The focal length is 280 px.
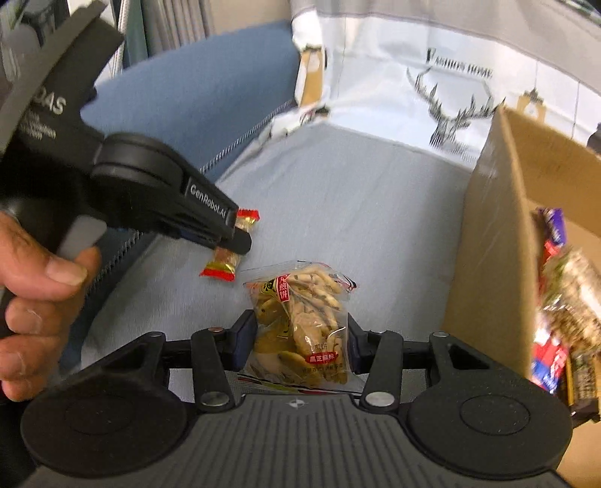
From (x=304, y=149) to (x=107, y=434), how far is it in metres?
0.391

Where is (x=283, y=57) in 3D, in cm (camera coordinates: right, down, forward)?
(-2.3, -30.4, 36.4)

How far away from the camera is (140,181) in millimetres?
91

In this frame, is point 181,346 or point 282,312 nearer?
point 181,346

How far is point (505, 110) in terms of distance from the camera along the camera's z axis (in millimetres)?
208

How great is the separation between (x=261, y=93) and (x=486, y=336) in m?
0.388

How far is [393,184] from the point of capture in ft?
1.067

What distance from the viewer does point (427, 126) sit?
414 mm

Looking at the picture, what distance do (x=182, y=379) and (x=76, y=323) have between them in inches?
4.50

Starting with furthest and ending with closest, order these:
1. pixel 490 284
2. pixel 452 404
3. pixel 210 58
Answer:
pixel 210 58 → pixel 490 284 → pixel 452 404

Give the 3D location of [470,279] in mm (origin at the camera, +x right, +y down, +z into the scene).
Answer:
(127, 20, 178)

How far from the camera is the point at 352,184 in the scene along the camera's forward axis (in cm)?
32.8

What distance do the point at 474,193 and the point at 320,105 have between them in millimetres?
339

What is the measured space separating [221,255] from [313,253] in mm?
92

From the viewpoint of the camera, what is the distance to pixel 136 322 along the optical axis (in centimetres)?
21.7

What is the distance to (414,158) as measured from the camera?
35.5cm

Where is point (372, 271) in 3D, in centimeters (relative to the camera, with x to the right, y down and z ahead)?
(6.8, 1.8, 25.1)

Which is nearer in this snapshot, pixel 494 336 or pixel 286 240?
pixel 494 336

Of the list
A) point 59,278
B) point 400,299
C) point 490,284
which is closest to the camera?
point 59,278

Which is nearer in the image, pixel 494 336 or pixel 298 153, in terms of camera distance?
pixel 494 336

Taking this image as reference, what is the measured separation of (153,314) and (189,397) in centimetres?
8.8

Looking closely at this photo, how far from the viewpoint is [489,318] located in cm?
11.7

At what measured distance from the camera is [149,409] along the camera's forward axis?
1.83 inches
